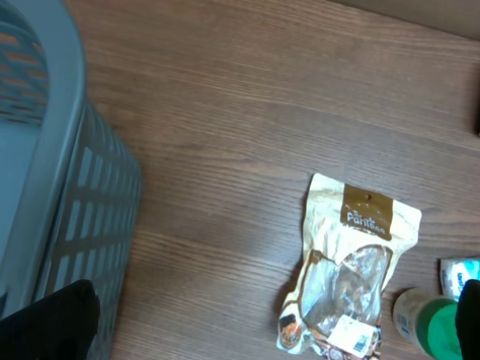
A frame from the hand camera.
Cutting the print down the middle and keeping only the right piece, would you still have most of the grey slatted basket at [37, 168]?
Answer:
no
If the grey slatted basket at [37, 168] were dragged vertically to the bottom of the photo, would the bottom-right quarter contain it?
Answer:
no
